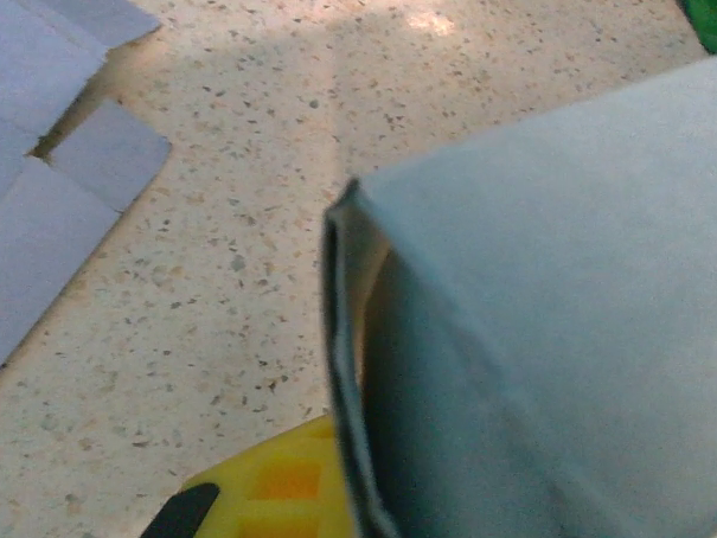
Query: How far does the camera sit from the spot at pixel 219,10? I need it in inches. Roughly is fine. Return JSON.
Result: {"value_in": 6}
Query: distance camera the spot at pixel 317,485
I need it in inches. Roughly is fine. Return JSON.
Result: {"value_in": 3}
Query: Estimate depth: the spot at pixel 97,532. I need it in inches. Roughly is fine. Return JSON.
Result: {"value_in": 5}
Query: How far into the scene is the spot at pixel 363,7, counting from the camera? I need it in inches. Roughly is fine. Return JSON.
Result: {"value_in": 7}
Query: Which of the spot at pixel 215,491 and the spot at pixel 299,286 is the camera farther from? Return JSON.
Result: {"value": "spot at pixel 299,286"}
Query: What's the straight distance from the spot at pixel 215,491 over to the spot at pixel 299,286? I need it in inches. Roughly is fine. Return JSON.
Result: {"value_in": 4}
